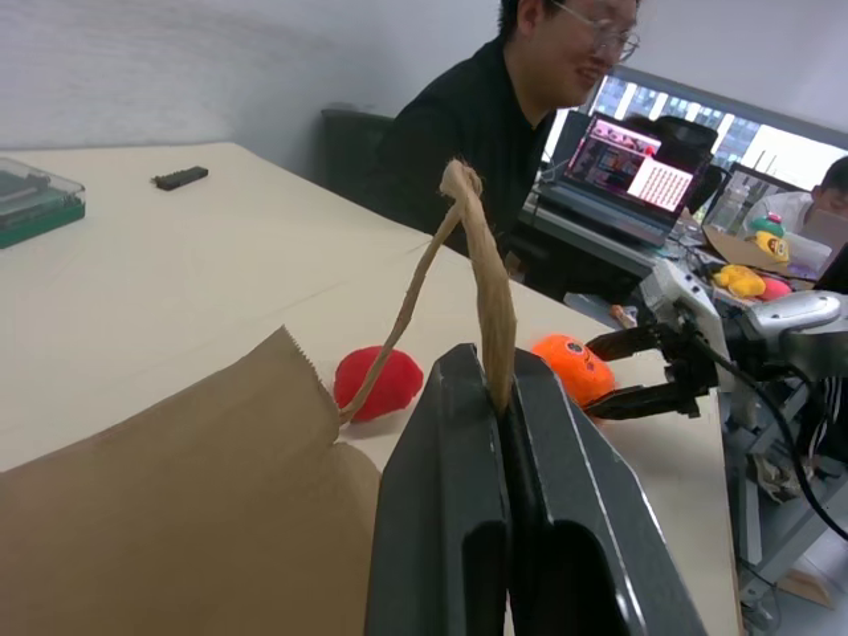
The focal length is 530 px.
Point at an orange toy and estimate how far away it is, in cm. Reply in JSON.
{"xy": [587, 378], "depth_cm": 42.5}
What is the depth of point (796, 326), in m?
0.39
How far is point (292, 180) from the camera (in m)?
0.88
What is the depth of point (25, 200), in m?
0.48
